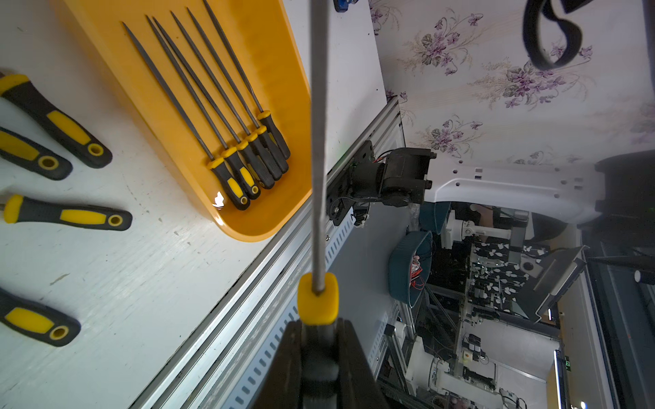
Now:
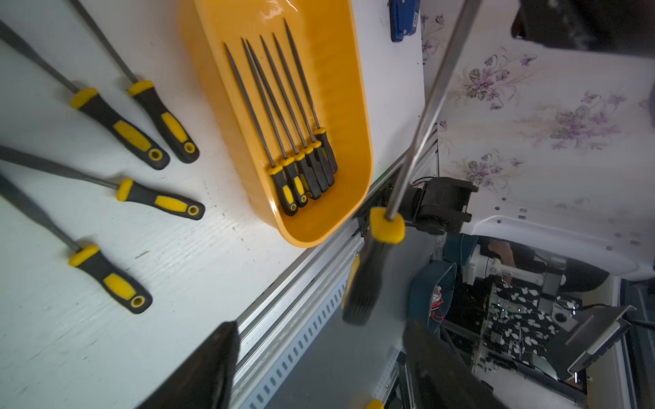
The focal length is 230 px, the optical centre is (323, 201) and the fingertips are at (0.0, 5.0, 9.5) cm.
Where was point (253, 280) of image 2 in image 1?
[211, 284]
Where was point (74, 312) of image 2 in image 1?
out of view
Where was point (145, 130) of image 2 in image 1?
[29, 135]
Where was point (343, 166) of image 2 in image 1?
[295, 149]
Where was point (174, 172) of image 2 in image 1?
[84, 180]
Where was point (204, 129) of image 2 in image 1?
[116, 128]
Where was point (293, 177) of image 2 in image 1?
[238, 168]
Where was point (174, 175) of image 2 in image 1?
[84, 184]
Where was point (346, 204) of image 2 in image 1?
[301, 189]
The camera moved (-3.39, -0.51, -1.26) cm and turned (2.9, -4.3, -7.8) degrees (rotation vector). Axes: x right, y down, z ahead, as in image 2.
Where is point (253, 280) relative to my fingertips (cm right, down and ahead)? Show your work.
Same point in image 1: (211, 284)
Lens distortion: small
Without the rotation = (211, 284) rotated by (-2.9, 4.3, 7.8) degrees = (219, 280)
Disparity in x = 219 − 253 = -34 px
Pixels from centre = 219 − 323 = -104 px
Depth = (focal length × move right − pixels from centre × move ahead) / disparity = (230 × (-3.39) − (-104) × (-1.26)) / (-34) = (-779.7 − 131.04) / (-34) = -910.74 / (-34) = 26.8 cm
Right of the camera ≈ -8.2 cm
Down from the camera ≈ 8.7 cm
From the fingertips = (right, down, depth) − fingertips = (-8.2, 8.7, 26.8) − (0.0, 5.0, 9.5) = (-8.2, 3.7, 17.3) cm
If I closed now, would that point be between the fingertips? no
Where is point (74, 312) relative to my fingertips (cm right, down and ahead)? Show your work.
Same point in image 1: out of view, so can't triangulate
Estimated depth ≈ 16.2 cm
Right of the camera ≈ -17.7 cm
Down from the camera ≈ 7.4 cm
From the fingertips = (right, down, depth) − fingertips = (-17.7, 7.4, 16.2) − (0.0, 5.0, 9.5) = (-17.7, 2.4, 6.7) cm
If I closed now, would that point be between the fingertips? no
